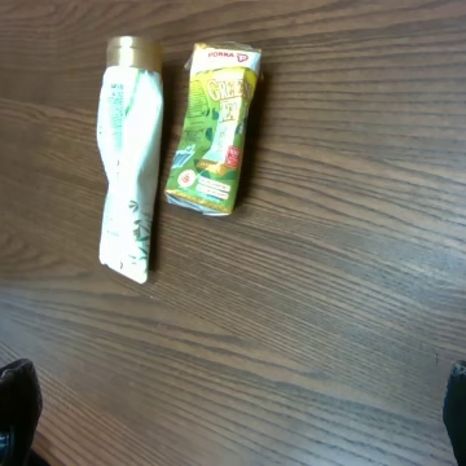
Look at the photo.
If you extend the line from the packet located at (x=201, y=185) through the cream tube located at (x=130, y=118) beyond the cream tube located at (x=130, y=118), does it keep heading right or left horizontally? left
If a robot asked for the item further right, in the camera's view, chose wrongly, which did it take, the packet located at (x=201, y=185) or the cream tube located at (x=130, y=118)? the cream tube
